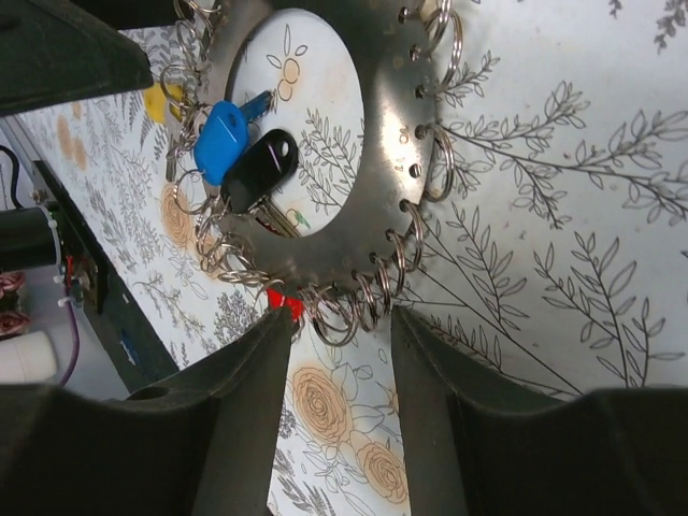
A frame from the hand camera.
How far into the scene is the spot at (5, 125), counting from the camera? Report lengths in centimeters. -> 55.5 centimeters, roughly.
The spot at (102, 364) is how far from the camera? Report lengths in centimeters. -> Maybe 46.6 centimeters.
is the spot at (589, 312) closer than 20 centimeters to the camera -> Yes.
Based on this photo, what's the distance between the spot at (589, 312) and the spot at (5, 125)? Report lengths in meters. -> About 0.707 meters apart.
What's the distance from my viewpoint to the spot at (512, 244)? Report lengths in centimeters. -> It's about 11.8 centimeters away.
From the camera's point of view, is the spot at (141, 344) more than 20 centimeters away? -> Yes.
